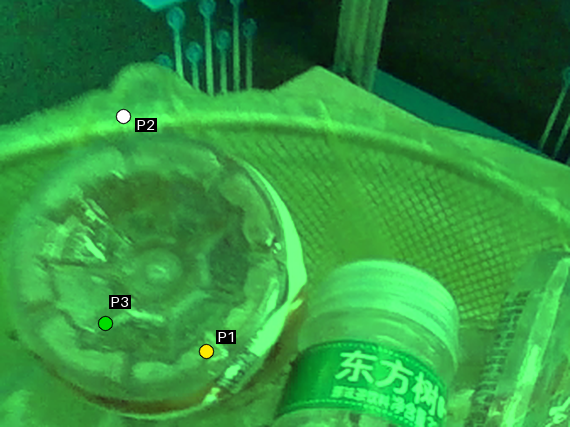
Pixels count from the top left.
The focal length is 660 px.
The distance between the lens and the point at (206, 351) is 12.6 cm.
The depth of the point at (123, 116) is 21.8 cm.
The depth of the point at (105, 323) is 12.9 cm.
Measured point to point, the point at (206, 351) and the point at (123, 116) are 11.3 cm apart.
